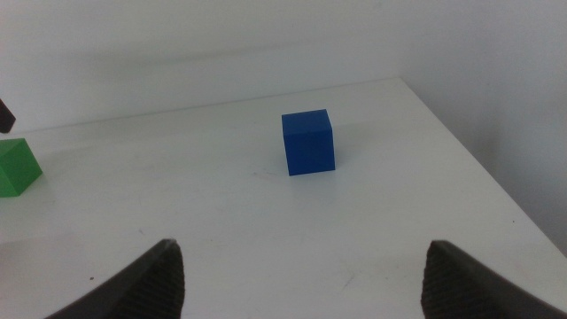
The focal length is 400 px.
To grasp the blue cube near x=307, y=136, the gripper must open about 49 millimetres.
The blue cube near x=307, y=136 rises 52 millimetres from the work surface.
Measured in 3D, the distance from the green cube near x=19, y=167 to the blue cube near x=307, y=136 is 342 millimetres.
